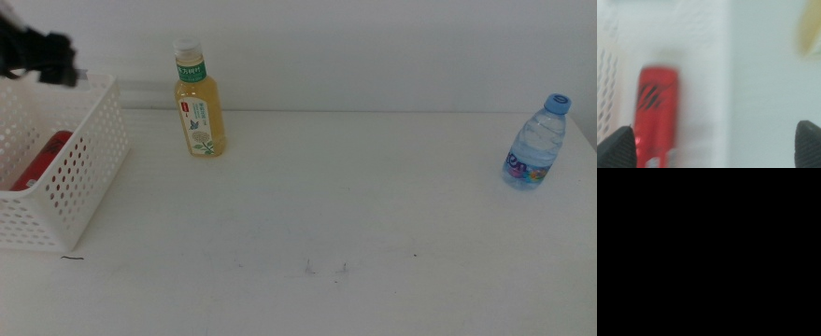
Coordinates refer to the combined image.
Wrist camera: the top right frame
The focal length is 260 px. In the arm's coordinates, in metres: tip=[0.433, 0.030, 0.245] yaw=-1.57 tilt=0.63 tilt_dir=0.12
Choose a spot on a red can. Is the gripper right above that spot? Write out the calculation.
Red can: pixel (656, 118)
Spot straight below the gripper: (728, 143)
Gap right in the picture ≈ -0.083 m
Gap up in the picture ≈ 0.032 m
Picture right, in the arm's axes = (cos(yaw), sin(yaw)) = (cos(-1.57), sin(-1.57)) = (0.001, -1.000)
Picture up, in the arm's axes = (-sin(yaw), cos(yaw)) = (1.000, 0.001)
Move = gap right × picture right + gap up × picture up = -0.083 × (0.001, -1.000) + 0.032 × (1.000, 0.001) = (0.032, 0.083) m
Goal = tip + move = (0.433, 0.030) + (0.032, 0.083) = (0.465, 0.113) m
Distance to move = √(0.032² + 0.083²) = 0.089 m
Lined up (within 0.02 m)? 0.089 ≥ 0.02, so no
